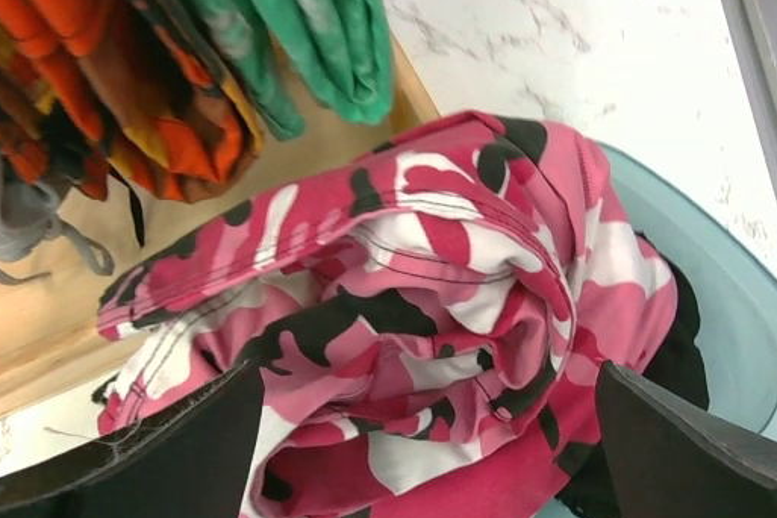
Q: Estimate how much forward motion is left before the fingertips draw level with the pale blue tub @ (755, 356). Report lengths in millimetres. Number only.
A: 103
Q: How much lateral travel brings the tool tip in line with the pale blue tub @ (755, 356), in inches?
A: right: 7.0
